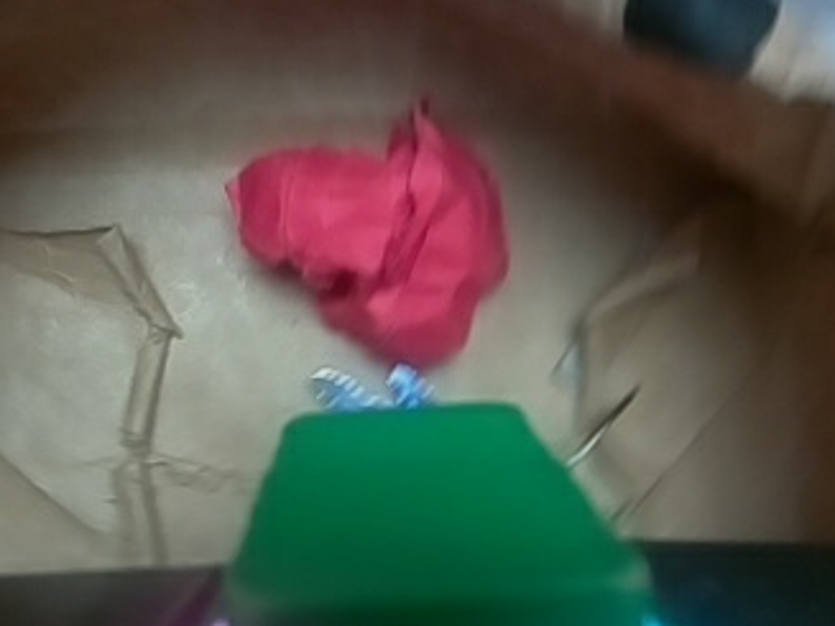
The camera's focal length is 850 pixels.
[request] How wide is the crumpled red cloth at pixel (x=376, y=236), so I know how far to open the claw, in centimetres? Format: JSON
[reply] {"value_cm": 4.6}
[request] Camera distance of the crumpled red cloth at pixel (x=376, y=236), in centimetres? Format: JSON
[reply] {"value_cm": 15.5}
